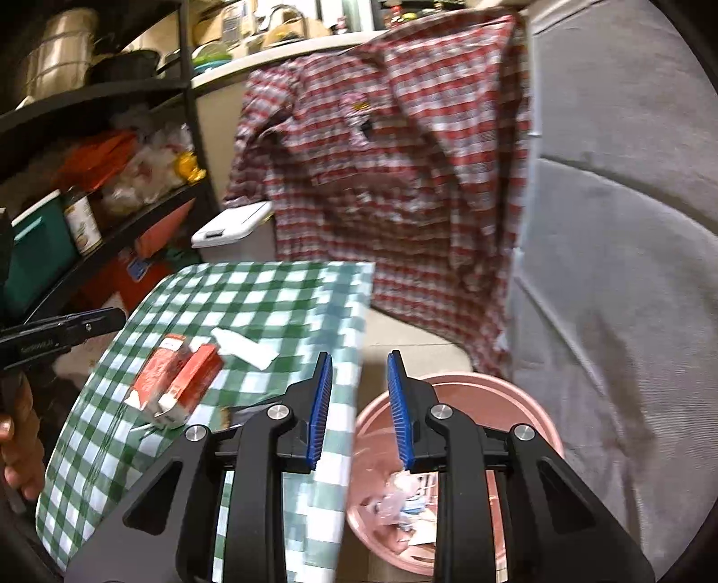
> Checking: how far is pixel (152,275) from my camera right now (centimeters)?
61.9 cm
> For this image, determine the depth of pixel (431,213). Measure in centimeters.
56.2 cm
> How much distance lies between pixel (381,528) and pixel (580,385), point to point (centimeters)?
32.8 cm
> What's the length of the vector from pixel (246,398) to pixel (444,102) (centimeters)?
53.5 cm
